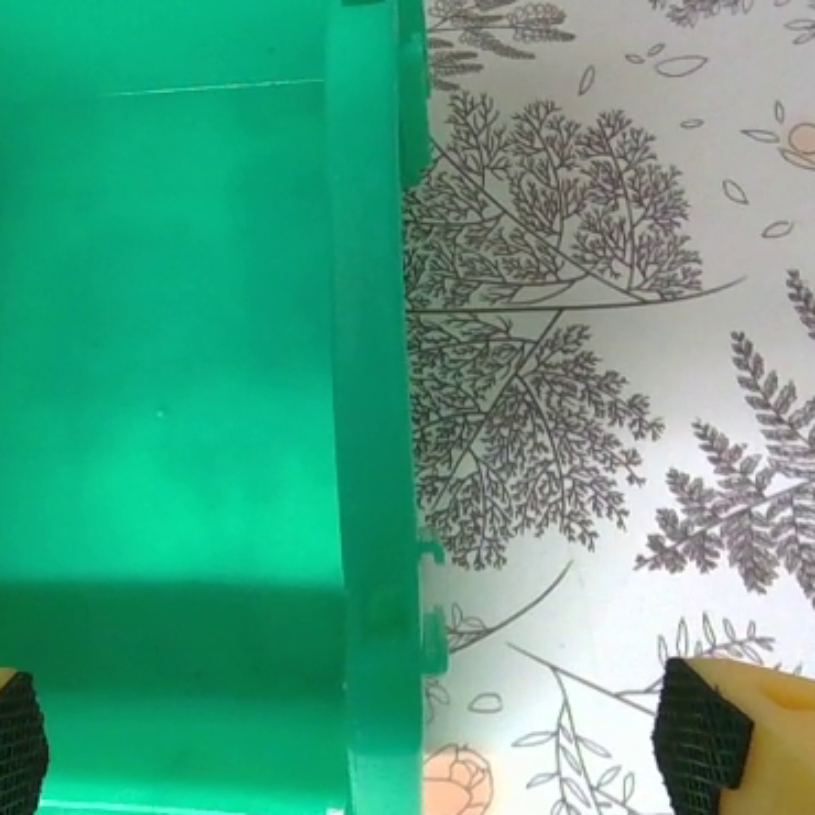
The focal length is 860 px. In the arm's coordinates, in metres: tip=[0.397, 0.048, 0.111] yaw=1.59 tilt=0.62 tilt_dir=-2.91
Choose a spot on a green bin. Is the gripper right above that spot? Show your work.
Green bin: at (71, 355)
Going straight down, the gripper lands at: (371, 672)
Error right in the image ≈ -0.079 m
Error up in the image ≈ 0.060 m
Image right, in the arm's axes = (cos(yaw), sin(yaw)) = (cos(1.59), sin(1.59)) = (-0.019, 1.000)
Image up, in the arm's axes = (-sin(yaw), cos(yaw)) = (-1.000, -0.019)
Move = error right × image right + error up × image up = -0.079 × (-0.019, 1.000) + 0.060 × (-1.000, -0.019) = (-0.058, -0.080) m
Target = tip + move = (0.397, 0.048) + (-0.058, -0.080) = (0.339, -0.032) m
Distance to move = √((-0.058)² + (-0.080)²) = 0.099 m
Lined up (within 0.02 m)? 0.099 ≥ 0.02, so no
